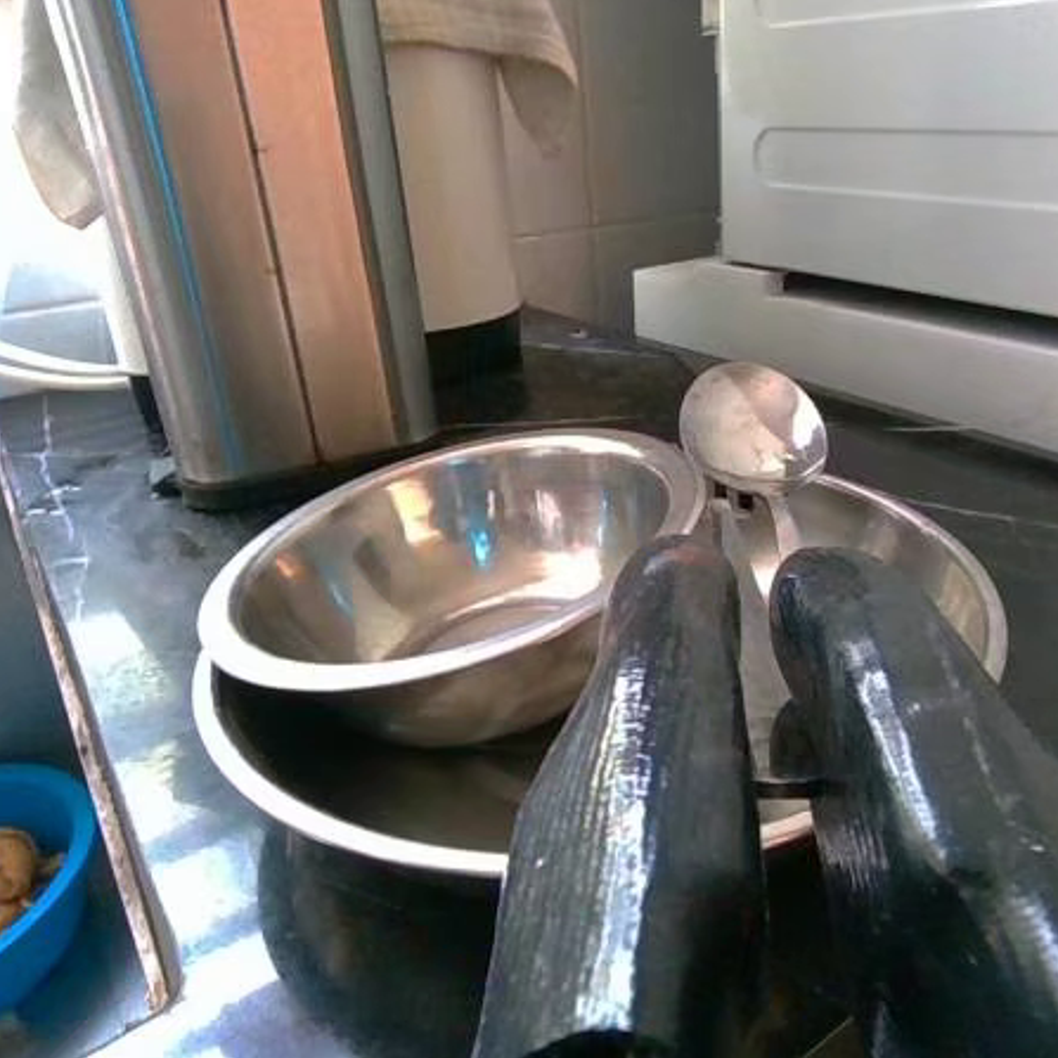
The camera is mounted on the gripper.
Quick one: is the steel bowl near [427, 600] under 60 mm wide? no
